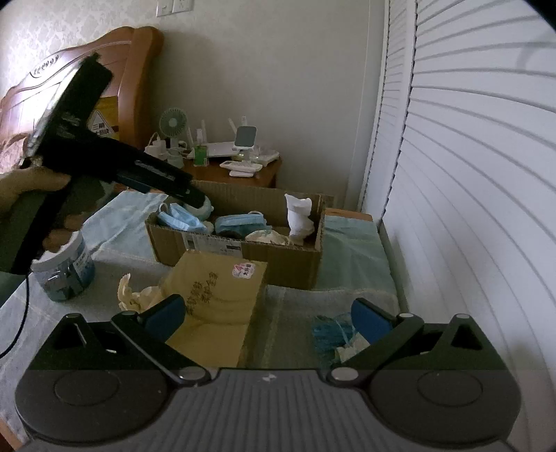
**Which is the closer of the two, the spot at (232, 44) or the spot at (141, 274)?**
Of the spot at (232, 44) and the spot at (141, 274), nearest the camera position is the spot at (141, 274).

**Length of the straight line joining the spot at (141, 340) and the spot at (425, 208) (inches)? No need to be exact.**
A string stretched from the spot at (141, 340) to the spot at (425, 208) would measure 13 inches.

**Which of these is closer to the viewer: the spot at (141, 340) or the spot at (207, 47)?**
The spot at (141, 340) and the spot at (207, 47) differ in depth, and the closer of them is the spot at (141, 340).

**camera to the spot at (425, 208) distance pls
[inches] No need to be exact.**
Measured from the camera, the spot at (425, 208) is 12 inches away.

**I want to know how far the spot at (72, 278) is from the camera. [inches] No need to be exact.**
The depth at the spot at (72, 278) is 11 inches.

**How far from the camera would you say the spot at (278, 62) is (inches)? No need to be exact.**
The distance between the camera and the spot at (278, 62) comes out to 31 inches.

